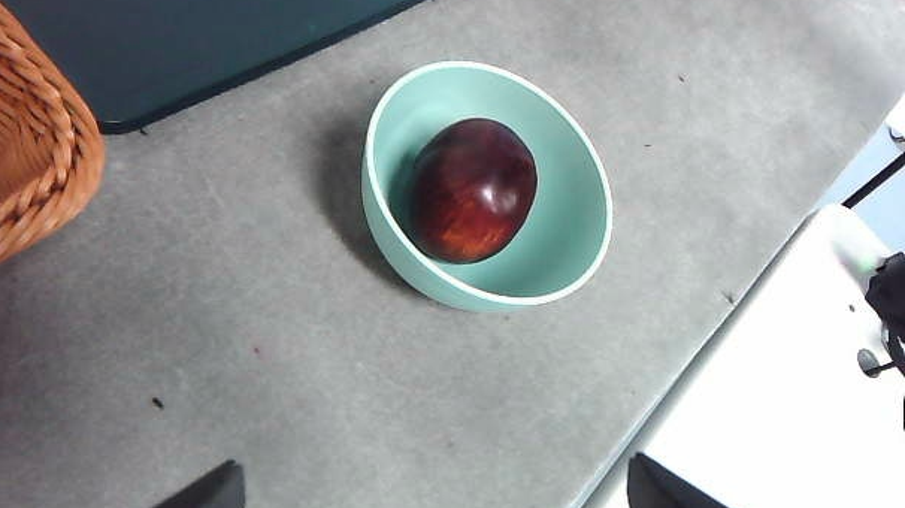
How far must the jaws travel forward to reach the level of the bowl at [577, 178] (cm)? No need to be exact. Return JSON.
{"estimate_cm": 23}
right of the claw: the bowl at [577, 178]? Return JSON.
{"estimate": true}
